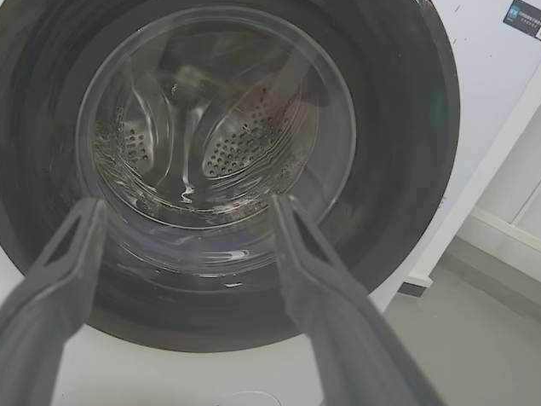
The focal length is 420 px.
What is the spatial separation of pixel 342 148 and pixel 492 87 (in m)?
0.17

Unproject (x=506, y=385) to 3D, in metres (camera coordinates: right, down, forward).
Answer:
(0.632, 0.493, 1.259)

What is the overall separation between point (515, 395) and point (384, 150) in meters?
1.08

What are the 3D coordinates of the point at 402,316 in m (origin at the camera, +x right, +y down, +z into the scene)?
(0.385, 0.335, 1.346)

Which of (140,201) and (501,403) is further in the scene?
(501,403)

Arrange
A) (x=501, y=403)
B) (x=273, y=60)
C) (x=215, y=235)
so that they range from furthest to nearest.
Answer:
(x=501, y=403) > (x=215, y=235) > (x=273, y=60)

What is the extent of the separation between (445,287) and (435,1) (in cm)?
138.8

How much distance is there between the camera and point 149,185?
0.50 meters

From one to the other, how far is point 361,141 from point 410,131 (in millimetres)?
48

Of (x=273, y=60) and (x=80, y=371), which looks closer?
(x=273, y=60)

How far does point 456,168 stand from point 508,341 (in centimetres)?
119.4

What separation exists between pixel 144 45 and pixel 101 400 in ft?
1.66

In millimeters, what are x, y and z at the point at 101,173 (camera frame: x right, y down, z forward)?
(-193, -33, 457)

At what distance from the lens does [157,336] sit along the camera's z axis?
0.51 metres

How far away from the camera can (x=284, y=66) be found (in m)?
0.44

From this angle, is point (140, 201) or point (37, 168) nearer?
point (37, 168)

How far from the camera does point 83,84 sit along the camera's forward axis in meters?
0.39

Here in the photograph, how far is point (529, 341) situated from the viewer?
5.086 feet

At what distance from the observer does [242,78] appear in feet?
1.48

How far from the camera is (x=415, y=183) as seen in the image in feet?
1.58

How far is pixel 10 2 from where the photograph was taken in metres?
0.32

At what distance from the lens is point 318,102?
0.47 m

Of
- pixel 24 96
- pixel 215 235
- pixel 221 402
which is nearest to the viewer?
pixel 24 96
